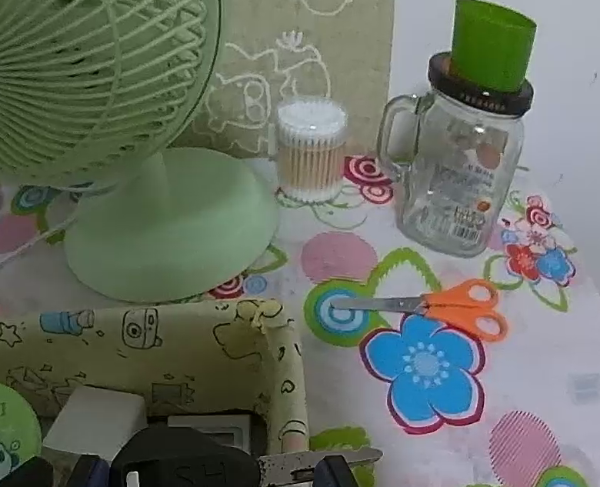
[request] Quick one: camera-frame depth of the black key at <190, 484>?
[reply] 10.3 centimeters.
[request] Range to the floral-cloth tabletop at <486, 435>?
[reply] 25.3 centimeters.
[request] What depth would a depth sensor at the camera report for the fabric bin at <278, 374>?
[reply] 17.8 centimeters.
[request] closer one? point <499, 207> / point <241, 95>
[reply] Point <499, 207>.
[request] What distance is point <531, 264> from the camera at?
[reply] 35.9 centimeters.
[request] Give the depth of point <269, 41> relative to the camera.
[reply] 37.7 centimeters.
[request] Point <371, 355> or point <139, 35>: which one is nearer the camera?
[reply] Point <139, 35>.
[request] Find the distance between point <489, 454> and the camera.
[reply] 24.4 centimeters.
